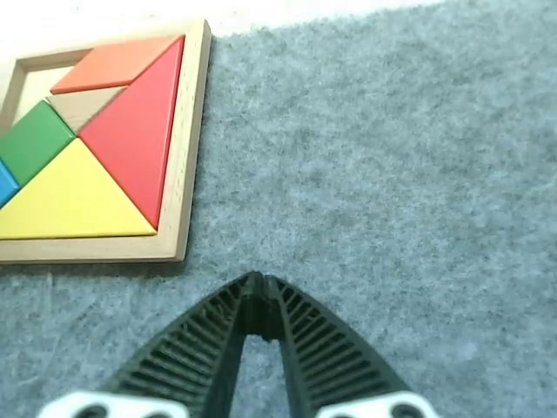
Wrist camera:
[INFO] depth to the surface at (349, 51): 182 millimetres
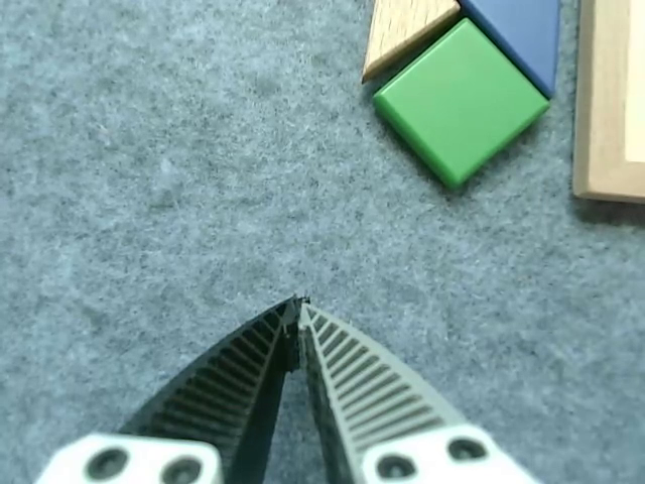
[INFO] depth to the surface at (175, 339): 134 millimetres
